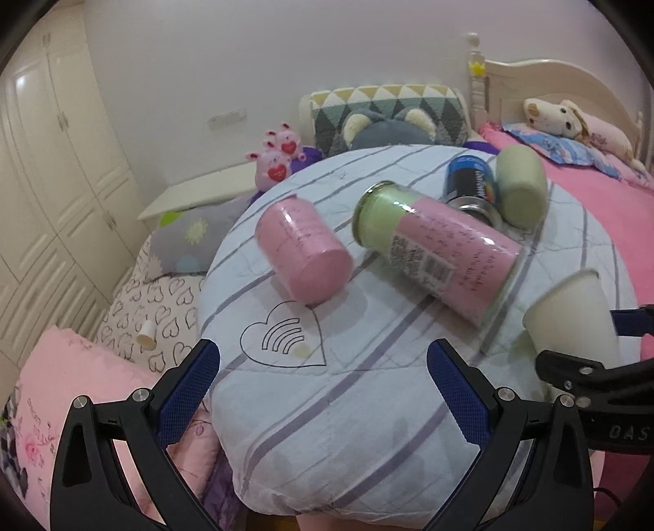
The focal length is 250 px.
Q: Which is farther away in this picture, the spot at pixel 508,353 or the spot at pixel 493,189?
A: the spot at pixel 493,189
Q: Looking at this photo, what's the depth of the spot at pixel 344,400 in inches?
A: about 5.6 inches
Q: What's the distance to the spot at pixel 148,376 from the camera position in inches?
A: about 18.5 inches
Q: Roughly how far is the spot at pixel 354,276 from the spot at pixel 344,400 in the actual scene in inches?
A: about 4.2 inches
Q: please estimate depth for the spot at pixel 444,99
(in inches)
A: about 31.3 inches
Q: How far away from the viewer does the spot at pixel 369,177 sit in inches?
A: about 13.9 inches
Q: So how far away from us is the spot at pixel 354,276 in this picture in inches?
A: about 8.6 inches
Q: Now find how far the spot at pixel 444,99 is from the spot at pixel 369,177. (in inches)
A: about 33.6 inches
